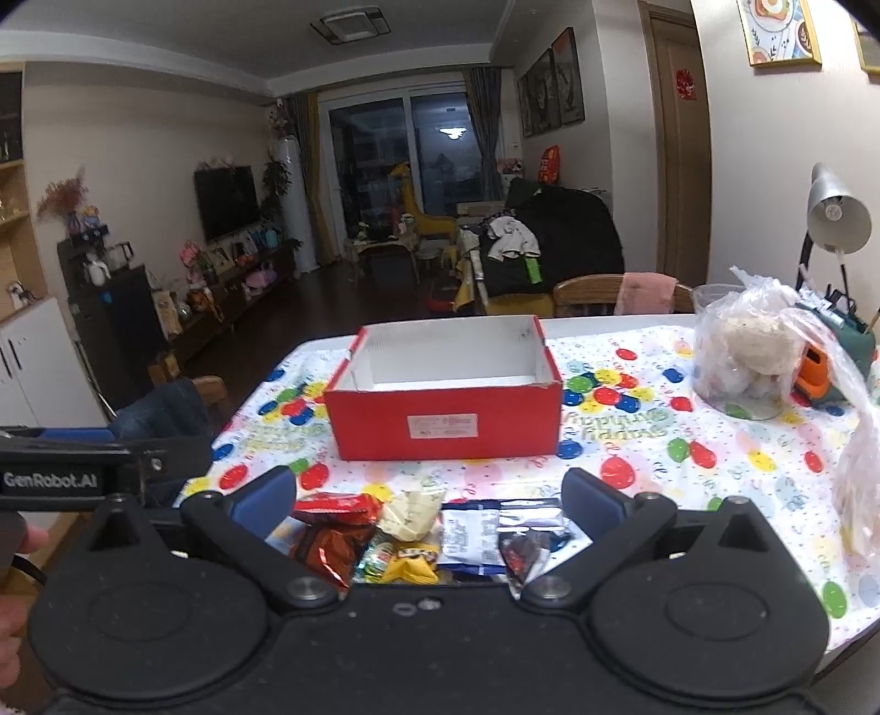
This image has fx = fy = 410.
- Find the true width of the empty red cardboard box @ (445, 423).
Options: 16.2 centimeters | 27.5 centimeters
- 27.5 centimeters
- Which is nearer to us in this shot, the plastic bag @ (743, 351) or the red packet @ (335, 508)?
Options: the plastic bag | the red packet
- the red packet
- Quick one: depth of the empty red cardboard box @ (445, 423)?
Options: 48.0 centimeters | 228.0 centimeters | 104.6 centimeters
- 48.0 centimeters
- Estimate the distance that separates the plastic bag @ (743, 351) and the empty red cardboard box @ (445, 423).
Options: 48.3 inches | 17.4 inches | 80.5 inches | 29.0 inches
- 17.4 inches
